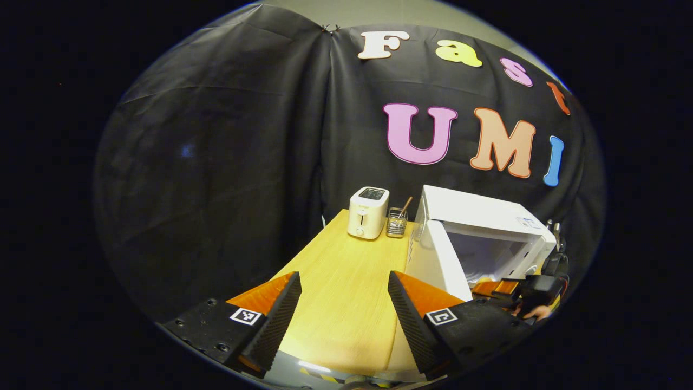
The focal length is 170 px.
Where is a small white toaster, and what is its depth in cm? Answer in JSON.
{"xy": [368, 212], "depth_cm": 56.4}
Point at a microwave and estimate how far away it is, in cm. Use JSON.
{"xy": [487, 227], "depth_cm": 26.7}
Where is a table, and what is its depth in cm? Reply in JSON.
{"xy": [346, 303], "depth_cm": 33.8}
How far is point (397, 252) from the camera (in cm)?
54.2
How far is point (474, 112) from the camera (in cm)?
50.3
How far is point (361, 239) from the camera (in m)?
0.607
